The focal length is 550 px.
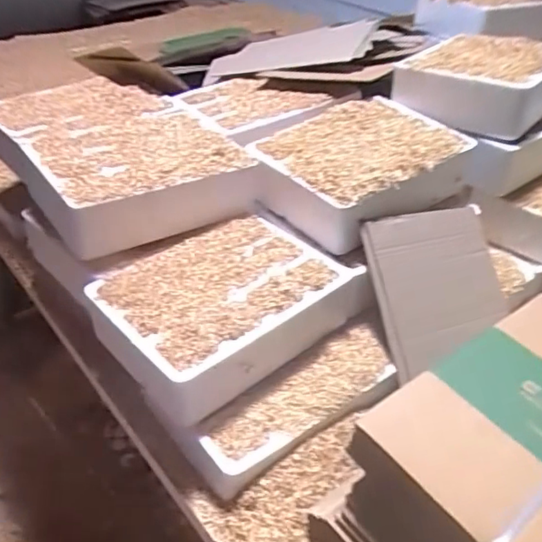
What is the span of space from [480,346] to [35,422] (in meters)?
1.39

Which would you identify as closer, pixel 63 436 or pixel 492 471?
pixel 492 471

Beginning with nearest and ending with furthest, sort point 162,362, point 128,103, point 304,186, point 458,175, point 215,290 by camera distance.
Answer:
1. point 162,362
2. point 215,290
3. point 304,186
4. point 458,175
5. point 128,103

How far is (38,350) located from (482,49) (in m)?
1.41

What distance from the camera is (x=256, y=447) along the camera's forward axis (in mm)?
532

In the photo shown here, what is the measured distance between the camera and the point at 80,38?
1667 mm

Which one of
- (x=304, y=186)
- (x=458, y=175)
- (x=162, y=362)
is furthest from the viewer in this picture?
(x=458, y=175)

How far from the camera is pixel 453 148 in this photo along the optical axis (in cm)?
72.2

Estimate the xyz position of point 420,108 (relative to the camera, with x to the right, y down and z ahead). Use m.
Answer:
(0.212, -0.230, 0.792)

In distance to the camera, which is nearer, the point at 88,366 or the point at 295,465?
the point at 295,465

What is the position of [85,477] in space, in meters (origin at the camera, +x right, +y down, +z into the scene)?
(-0.472, 0.526, 1.386)

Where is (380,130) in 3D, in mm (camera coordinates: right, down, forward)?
(147, -190, 752)

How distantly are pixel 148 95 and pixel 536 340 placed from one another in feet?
2.12

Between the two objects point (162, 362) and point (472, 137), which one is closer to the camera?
point (162, 362)

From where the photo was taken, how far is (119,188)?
614 millimetres

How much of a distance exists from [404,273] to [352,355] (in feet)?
0.39

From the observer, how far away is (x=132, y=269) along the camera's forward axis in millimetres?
626

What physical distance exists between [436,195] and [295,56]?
587 millimetres

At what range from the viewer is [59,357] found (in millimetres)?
1615

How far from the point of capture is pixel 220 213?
2.318ft

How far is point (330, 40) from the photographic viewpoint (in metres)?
1.10

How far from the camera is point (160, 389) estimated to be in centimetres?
52.2

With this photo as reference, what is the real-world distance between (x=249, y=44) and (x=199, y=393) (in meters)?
0.79
